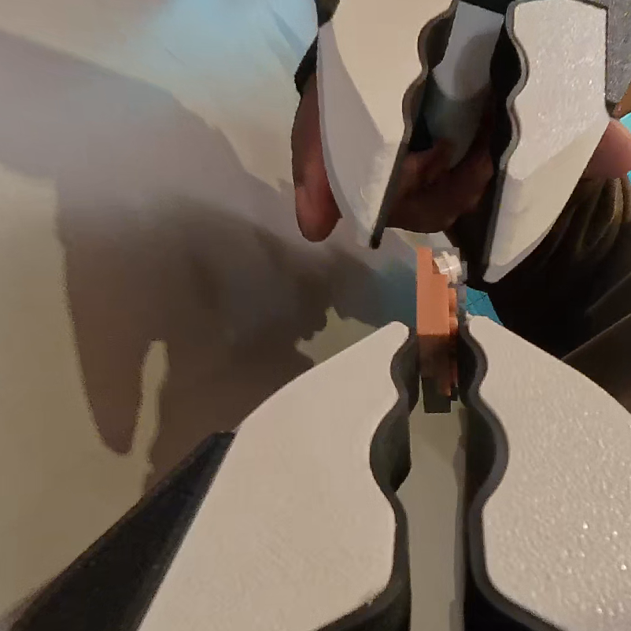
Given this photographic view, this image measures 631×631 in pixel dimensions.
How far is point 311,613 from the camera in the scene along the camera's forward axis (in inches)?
2.67

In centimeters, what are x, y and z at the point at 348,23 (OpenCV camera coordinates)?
(1.1, -6.8, 15.8)

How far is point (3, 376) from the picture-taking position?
14.8 centimetres

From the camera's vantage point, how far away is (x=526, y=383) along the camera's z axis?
100 millimetres

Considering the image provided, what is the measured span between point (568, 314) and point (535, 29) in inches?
10.53

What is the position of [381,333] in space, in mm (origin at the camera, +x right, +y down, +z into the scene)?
(14, 4, 120)

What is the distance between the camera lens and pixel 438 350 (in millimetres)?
129

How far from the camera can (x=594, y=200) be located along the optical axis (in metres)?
0.353

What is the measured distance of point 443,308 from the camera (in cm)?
13.0

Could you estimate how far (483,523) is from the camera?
2.95 inches

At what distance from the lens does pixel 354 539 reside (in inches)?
3.00

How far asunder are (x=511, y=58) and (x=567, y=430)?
116 millimetres

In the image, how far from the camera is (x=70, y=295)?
0.580ft

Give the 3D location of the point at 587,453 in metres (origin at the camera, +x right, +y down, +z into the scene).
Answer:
(0.039, 0.020, 0.083)
